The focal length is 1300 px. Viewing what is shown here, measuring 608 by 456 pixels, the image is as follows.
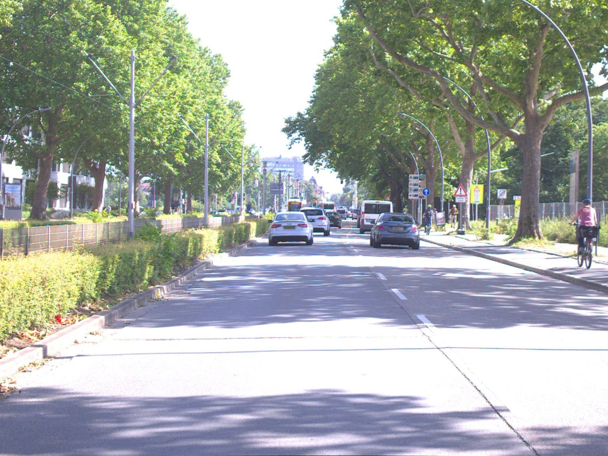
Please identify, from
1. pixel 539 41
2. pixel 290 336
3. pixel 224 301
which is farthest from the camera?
pixel 539 41

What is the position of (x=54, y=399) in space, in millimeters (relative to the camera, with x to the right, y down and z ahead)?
(-2032, 1389, 10641)

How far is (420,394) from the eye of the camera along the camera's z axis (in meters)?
10.8

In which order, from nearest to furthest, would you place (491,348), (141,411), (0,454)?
(0,454) < (141,411) < (491,348)

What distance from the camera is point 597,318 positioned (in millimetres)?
19401

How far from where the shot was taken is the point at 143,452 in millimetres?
8345

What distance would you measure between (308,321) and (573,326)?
11.9 feet

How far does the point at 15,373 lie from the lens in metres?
11.8

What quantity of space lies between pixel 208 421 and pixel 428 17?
137 feet

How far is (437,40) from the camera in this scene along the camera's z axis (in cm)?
5643

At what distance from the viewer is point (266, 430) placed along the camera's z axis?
360 inches

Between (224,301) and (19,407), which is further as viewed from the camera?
(224,301)

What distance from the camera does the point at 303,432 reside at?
8901 mm

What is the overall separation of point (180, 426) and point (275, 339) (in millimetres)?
6447

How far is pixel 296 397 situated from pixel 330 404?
17.9 inches

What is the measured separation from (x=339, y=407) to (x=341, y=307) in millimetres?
9941

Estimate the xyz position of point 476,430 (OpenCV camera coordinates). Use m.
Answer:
(1.20, 1.40, 9.08)

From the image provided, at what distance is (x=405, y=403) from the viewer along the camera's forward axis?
10400 mm

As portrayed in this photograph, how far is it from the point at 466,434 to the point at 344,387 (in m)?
2.31

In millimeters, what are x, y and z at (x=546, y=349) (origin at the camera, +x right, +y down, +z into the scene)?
(2756, 1369, 14753)

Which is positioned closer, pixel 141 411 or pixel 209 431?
pixel 209 431

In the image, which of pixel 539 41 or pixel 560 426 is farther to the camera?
pixel 539 41

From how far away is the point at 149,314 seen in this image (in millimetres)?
19843
